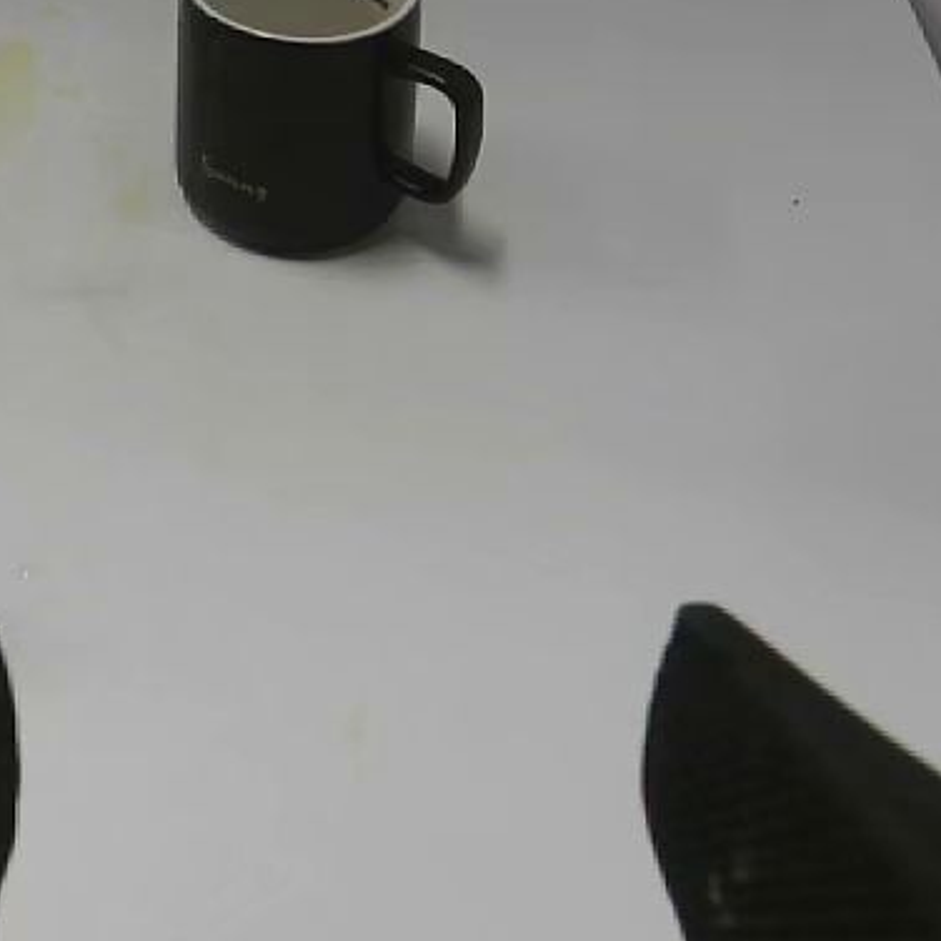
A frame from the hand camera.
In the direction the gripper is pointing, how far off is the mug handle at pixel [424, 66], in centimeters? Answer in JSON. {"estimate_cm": 31.8}
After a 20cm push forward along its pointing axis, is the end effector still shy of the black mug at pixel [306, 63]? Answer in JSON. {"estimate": true}
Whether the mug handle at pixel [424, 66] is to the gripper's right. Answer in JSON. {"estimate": true}
